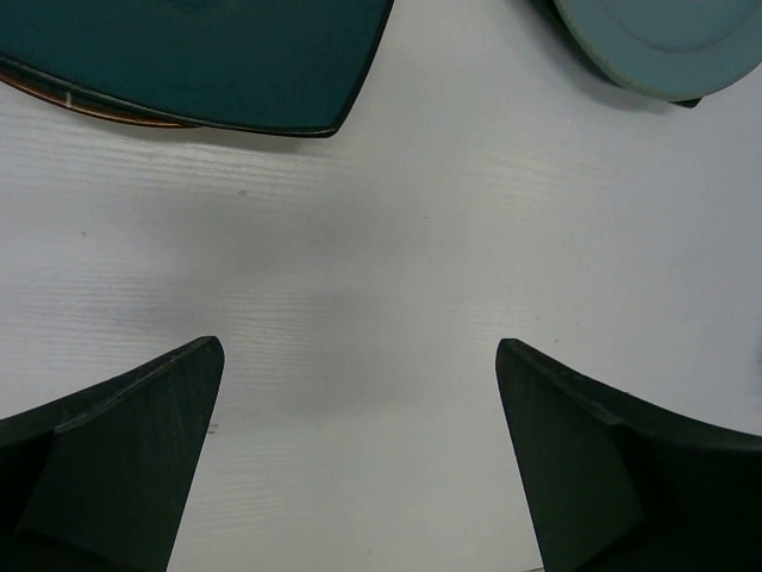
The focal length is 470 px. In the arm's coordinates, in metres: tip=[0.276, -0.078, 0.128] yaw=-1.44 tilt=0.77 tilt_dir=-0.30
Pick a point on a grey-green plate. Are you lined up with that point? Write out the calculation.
Grey-green plate: pixel (672, 36)
Spot straight below the gripper: (289, 286)
Error right in the image: about 0.226 m
Error up in the image: about 0.143 m
Image right, in the arm's axes = (cos(yaw), sin(yaw)) = (cos(-1.44), sin(-1.44)) = (0.130, -0.991)
Image up, in the arm's axes = (-sin(yaw), cos(yaw)) = (0.991, 0.130)
Move = error right * image right + error up * image up = 0.226 * (0.130, -0.991) + 0.143 * (0.991, 0.130) = (0.171, -0.205) m
Goal = tip + move = (0.276, -0.078) + (0.171, -0.205) = (0.447, -0.283) m
Distance to move = sqrt(0.171^2 + (-0.205)^2) = 0.267 m
Lined up (within 0.02 m)? 0.267 >= 0.02, so no
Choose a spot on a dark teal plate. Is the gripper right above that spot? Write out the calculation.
Dark teal plate: pixel (203, 60)
Spot straight below the gripper: (289, 286)
Error right in the image: about -0.039 m
Error up in the image: about 0.099 m
Image right, in the arm's axes = (cos(yaw), sin(yaw)) = (cos(-1.44), sin(-1.44)) = (0.130, -0.991)
Image up, in the arm's axes = (-sin(yaw), cos(yaw)) = (0.991, 0.130)
Move = error right * image right + error up * image up = -0.039 * (0.130, -0.991) + 0.099 * (0.991, 0.130) = (0.093, 0.052) m
Goal = tip + move = (0.276, -0.078) + (0.093, 0.052) = (0.369, -0.026) m
Distance to move = sqrt(0.093^2 + 0.052^2) = 0.107 m
Lined up (within 0.02 m)? 0.107 >= 0.02, so no
